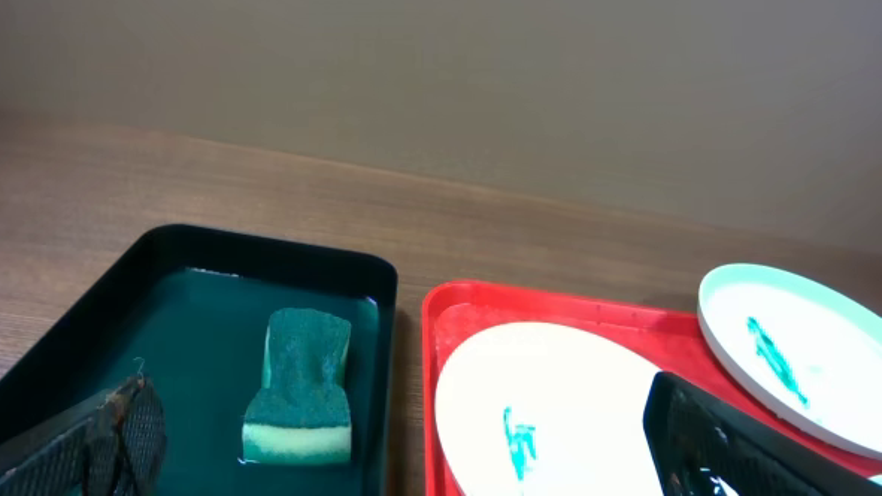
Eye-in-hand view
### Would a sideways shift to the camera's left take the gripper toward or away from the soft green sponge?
Toward.

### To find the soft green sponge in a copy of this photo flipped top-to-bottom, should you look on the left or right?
Left.

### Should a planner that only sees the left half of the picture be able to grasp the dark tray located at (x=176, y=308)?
Yes.

